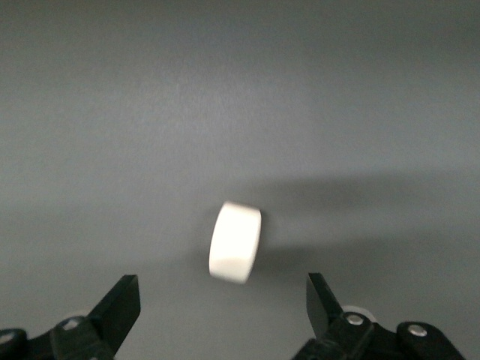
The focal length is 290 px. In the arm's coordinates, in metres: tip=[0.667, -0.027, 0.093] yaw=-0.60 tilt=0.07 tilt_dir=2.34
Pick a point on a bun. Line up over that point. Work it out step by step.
Bun: at (235, 242)
Spot straight below the gripper: (234, 259)
Gap right in the picture ≈ 0.001 m
Gap up in the picture ≈ 0.013 m
Picture right, in the arm's axes = (cos(yaw), sin(yaw)) = (cos(-0.60), sin(-0.60)) = (0.825, -0.565)
Picture up, in the arm's axes = (-sin(yaw), cos(yaw)) = (0.565, 0.825)
Move = gap right × picture right + gap up × picture up = 0.001 × (0.825, -0.565) + 0.013 × (0.565, 0.825) = (0.008, 0.010) m
New position = tip + move = (0.667, -0.027) + (0.008, 0.010) = (0.675, -0.017) m
Distance to move = √(0.008² + 0.010²) = 0.013 m
Lined up to begin with (within 0.02 m)? 0.013 < 0.02, so yes
